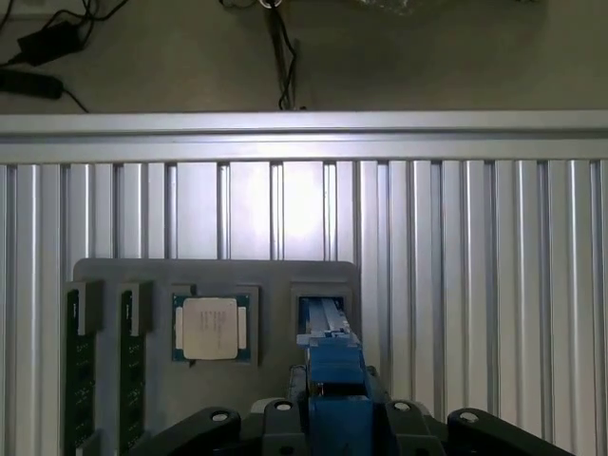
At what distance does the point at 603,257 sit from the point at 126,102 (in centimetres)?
121.8

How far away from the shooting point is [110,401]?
10.45 inches

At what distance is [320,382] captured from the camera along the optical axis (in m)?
0.109

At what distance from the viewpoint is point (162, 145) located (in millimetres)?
278

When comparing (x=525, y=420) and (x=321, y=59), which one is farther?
(x=321, y=59)

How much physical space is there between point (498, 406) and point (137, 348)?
0.865 feet

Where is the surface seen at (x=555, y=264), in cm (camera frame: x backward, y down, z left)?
(-27.7, 2.4, -18.9)

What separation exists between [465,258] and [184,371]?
0.222 metres

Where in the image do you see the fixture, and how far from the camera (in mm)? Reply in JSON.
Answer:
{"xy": [218, 275], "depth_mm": 268}

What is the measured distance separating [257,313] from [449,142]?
7.46 inches

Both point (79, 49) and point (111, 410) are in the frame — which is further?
point (79, 49)

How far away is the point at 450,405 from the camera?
0.273 metres

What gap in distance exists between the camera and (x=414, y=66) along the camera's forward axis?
113.0cm

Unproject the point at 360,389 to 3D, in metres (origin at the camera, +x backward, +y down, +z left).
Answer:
(-0.109, 0.046, -0.017)

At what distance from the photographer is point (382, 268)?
0.277 meters

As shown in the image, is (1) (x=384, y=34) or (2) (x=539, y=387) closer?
(2) (x=539, y=387)

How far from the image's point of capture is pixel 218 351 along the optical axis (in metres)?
0.254

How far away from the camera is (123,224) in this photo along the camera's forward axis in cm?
27.9
